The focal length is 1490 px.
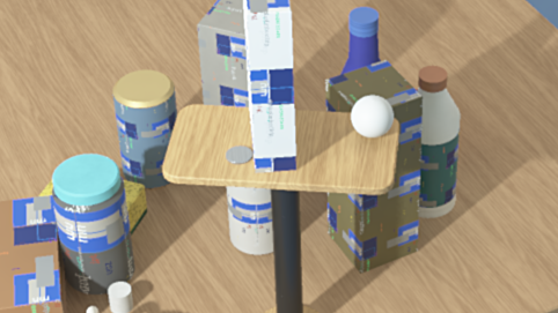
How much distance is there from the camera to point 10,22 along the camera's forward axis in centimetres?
192.7

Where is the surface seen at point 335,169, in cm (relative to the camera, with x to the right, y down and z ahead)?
(4.9, 1.1, 130.2)

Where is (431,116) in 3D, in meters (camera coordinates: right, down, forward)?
(0.157, -0.042, 1.532)

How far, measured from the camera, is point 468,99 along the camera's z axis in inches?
69.76

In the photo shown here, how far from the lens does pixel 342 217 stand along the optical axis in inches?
60.81

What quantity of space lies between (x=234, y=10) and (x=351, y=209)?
0.819 ft

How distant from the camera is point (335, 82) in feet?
4.791

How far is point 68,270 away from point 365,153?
377 millimetres

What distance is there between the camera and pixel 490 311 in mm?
1500

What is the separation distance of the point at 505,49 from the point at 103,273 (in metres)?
0.623

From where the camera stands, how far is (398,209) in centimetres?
151.8

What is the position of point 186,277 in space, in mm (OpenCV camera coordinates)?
(-95, 126, 1554)

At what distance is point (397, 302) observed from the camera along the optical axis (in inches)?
59.67

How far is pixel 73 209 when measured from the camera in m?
1.462

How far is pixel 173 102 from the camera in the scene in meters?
1.610
